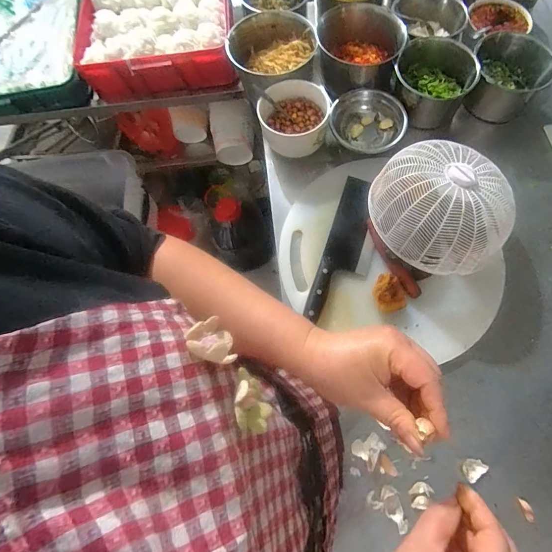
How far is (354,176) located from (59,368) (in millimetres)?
608

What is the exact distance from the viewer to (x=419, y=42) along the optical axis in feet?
2.120

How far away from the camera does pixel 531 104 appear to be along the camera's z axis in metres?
0.685

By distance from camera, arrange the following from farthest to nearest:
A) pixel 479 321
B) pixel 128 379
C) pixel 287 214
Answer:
1. pixel 287 214
2. pixel 479 321
3. pixel 128 379

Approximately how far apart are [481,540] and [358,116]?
2.245 ft

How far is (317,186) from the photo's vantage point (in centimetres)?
69.7

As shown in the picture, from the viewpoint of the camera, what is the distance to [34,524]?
0.538 feet

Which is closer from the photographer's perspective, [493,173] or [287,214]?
[493,173]

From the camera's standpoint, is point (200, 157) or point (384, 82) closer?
point (384, 82)

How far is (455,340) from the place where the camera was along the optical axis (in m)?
0.580

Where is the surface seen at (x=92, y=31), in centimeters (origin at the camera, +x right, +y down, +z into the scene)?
(-46.2, -62.3, 89.8)

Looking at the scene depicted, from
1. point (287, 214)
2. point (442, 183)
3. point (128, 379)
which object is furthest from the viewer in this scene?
point (287, 214)

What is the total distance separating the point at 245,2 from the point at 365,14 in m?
0.289

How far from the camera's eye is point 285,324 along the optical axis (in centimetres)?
34.6

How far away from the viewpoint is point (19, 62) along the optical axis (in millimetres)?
907

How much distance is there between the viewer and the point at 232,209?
118.2 cm

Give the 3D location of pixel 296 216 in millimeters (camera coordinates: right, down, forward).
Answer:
(40, -115, 678)

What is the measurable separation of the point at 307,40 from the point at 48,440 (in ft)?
2.621

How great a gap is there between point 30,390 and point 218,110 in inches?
39.65

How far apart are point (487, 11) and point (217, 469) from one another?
976mm

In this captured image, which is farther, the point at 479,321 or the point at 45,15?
the point at 45,15

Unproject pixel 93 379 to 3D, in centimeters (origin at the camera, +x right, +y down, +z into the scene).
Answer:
(-8.3, 4.5, 18.8)

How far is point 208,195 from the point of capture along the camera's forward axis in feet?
4.252
